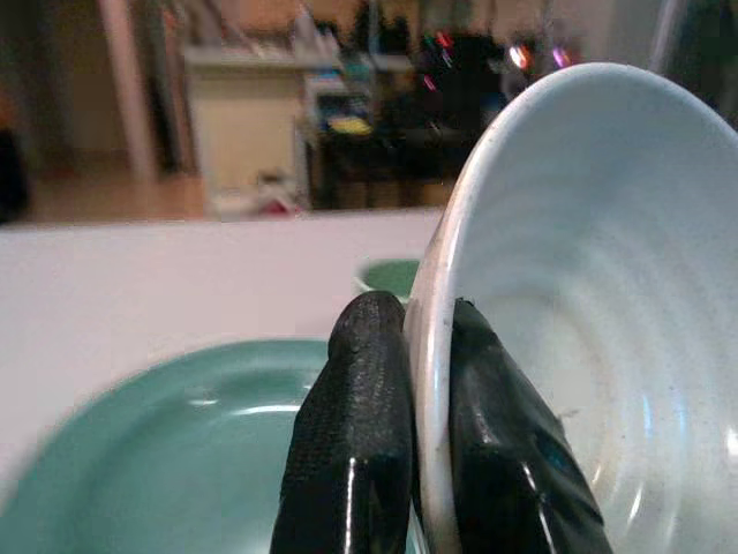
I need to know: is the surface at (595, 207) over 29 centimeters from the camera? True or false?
false

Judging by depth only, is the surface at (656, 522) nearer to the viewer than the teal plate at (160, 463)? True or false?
true

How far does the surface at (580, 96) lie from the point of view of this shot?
9.5 centimeters

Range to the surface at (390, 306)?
8.0 centimeters

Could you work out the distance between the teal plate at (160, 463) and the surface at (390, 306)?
25.5 centimeters

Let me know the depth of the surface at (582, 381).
14.5 centimeters

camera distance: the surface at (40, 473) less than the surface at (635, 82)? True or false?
false

